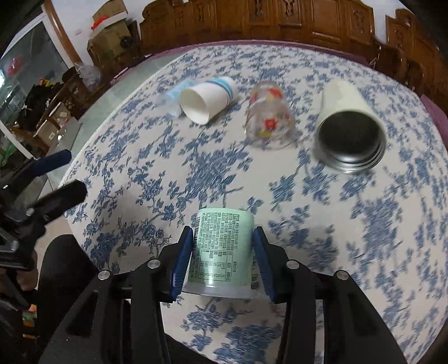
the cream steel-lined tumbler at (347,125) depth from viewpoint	16.3 cm
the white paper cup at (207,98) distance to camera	22.8 cm
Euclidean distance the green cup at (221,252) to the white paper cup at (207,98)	21.4 cm
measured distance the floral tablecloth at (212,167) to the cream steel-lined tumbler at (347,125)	18.8 cm
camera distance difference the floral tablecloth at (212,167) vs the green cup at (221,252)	12.2 cm
